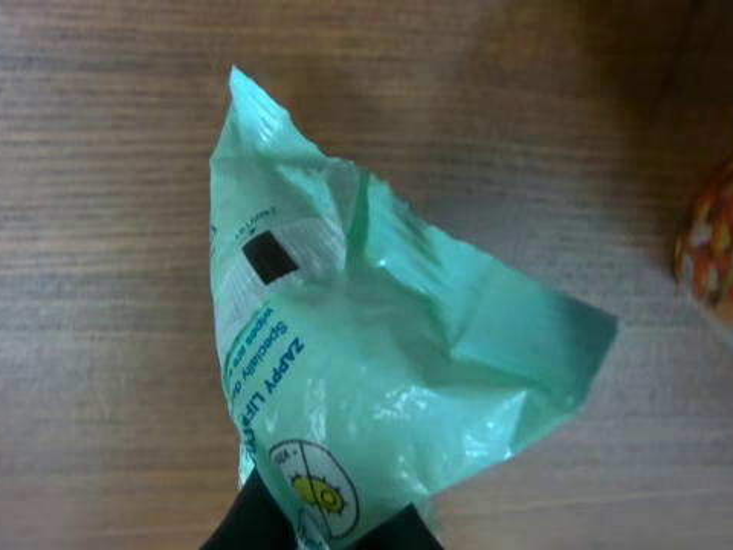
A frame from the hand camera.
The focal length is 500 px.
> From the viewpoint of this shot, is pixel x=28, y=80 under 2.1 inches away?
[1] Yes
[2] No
2
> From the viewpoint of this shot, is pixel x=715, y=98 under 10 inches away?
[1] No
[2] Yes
2
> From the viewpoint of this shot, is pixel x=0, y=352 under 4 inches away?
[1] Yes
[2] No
2
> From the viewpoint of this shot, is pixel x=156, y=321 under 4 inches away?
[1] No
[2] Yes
1
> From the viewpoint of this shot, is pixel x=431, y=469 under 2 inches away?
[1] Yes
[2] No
2
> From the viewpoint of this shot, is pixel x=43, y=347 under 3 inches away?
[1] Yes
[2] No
2
